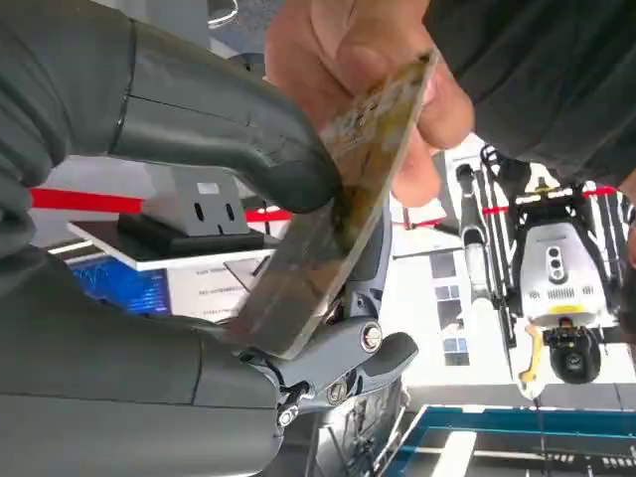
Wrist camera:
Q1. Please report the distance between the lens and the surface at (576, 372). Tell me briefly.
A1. Depth: 1.52m.

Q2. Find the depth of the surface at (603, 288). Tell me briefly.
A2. About 1.38m.

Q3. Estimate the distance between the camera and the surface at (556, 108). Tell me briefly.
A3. 0.54m.

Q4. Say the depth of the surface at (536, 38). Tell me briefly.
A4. Roughly 0.51m from the viewpoint.

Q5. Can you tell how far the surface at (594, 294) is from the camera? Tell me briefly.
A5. Roughly 1.38m from the viewpoint.

